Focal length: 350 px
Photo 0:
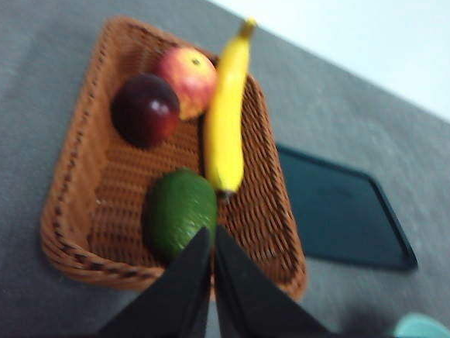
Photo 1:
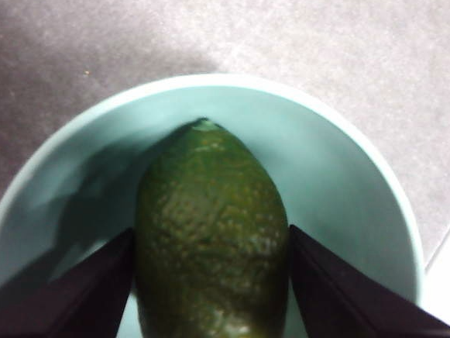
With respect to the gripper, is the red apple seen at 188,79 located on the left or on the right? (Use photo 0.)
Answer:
Left
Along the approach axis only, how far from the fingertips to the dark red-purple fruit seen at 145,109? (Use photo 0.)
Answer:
198 mm
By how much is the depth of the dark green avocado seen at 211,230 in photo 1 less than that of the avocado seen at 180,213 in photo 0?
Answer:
175 mm
